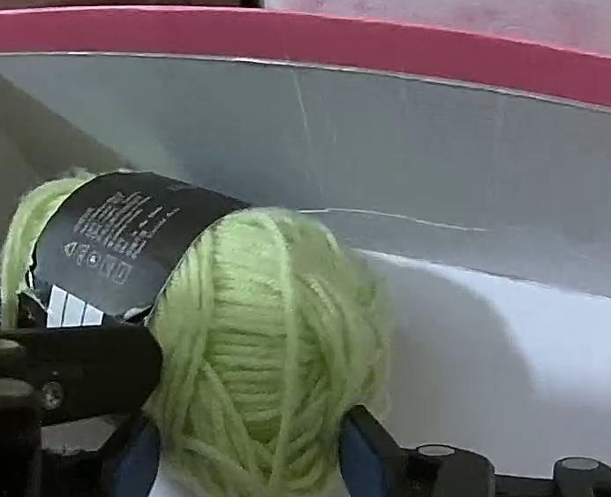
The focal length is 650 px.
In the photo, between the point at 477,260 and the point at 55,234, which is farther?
the point at 477,260

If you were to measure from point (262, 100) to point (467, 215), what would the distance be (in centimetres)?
6.9

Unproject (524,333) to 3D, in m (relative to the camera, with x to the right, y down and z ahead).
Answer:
(0.073, 0.027, 0.209)

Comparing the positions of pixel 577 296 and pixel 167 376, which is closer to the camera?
pixel 167 376

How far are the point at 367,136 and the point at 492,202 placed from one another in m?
0.041

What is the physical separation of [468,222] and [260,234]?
79 mm

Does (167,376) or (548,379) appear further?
(548,379)

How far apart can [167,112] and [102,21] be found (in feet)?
0.116

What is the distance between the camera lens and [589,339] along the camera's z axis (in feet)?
0.671

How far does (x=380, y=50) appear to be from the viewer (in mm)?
144

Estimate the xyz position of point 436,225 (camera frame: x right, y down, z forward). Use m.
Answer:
(0.040, -0.007, 0.200)

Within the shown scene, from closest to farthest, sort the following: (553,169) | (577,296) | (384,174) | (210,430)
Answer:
(210,430), (553,169), (384,174), (577,296)

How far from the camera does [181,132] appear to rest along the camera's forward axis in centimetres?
19.1

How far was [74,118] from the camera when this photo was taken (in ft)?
0.650

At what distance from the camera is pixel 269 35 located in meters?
0.148

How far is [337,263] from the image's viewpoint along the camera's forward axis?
145 mm

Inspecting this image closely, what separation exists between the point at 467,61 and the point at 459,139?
1.05 inches

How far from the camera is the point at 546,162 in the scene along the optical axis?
158mm

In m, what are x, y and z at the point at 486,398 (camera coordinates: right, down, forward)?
(0.059, 0.047, 0.201)

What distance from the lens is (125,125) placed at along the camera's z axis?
0.638 feet

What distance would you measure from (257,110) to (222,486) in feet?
0.318

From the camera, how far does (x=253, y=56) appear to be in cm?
15.5

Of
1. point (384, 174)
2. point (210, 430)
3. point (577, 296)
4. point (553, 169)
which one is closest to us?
point (210, 430)
